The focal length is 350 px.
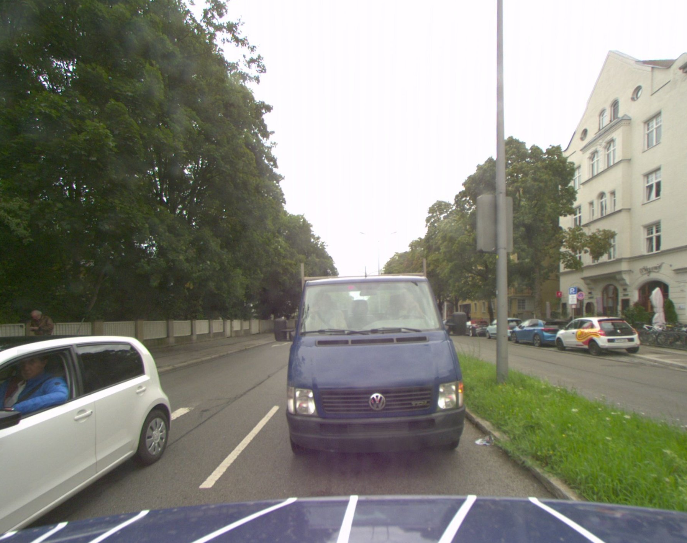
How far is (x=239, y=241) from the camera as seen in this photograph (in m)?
19.1

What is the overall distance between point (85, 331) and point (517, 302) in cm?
4277

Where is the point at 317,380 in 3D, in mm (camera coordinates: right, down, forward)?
(-251, 1068, 3283)

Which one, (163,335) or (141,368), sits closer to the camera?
(141,368)

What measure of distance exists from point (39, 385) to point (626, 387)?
10.4 meters

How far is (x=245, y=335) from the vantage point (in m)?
31.9

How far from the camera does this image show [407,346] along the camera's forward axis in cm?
370

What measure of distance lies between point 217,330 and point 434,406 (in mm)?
25801

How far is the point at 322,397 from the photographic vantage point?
10.2ft

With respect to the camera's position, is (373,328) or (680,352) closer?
(373,328)

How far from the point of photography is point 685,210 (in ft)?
68.2

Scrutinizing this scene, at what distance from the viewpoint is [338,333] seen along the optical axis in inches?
189

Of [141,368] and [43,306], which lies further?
[43,306]

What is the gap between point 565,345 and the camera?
15591 millimetres

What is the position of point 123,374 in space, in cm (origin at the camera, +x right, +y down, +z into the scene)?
(-237, 112, 371)

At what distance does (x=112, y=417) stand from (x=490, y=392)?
5218mm

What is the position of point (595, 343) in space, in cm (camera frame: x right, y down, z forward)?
(1037, 297, 1375)

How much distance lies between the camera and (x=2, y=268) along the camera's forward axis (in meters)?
10.9

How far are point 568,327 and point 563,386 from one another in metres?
9.40

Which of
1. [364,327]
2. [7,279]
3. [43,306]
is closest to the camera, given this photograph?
[364,327]

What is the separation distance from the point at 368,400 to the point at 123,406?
241 centimetres

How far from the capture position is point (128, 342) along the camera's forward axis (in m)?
16.2

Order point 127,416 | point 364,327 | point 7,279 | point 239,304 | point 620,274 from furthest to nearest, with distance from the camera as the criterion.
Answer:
point 239,304 > point 620,274 > point 7,279 > point 364,327 > point 127,416
